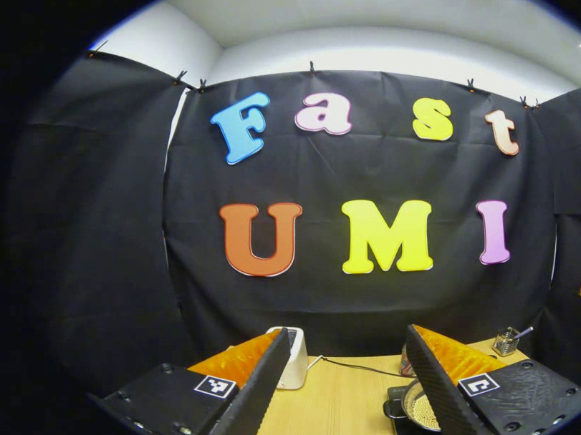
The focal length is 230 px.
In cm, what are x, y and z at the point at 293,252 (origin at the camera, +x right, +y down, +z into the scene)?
(0.8, 14.5, 82.7)

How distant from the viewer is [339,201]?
81.8 centimetres

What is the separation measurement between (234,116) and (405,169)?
2.519ft

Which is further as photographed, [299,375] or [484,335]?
[484,335]

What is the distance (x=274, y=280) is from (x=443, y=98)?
1.197 metres

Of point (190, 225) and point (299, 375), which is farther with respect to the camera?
point (190, 225)

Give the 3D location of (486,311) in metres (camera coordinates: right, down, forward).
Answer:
(0.856, 0.489, 0.669)

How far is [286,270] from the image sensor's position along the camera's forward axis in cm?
82.6

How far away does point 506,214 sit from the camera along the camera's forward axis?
0.689m

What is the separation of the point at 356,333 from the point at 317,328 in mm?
159

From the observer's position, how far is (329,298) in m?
0.792

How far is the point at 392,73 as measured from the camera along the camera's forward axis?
2.708ft

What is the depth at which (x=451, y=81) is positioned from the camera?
78.3 centimetres

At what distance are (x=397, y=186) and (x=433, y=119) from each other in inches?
16.80

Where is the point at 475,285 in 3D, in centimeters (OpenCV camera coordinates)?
(75.9, 32.3, 68.9)

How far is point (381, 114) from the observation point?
2.685 feet

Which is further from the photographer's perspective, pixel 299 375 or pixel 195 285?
pixel 195 285

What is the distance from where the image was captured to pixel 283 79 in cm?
90.2

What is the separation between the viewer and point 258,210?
2.828ft

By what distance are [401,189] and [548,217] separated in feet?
2.825

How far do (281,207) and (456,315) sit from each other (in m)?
0.896
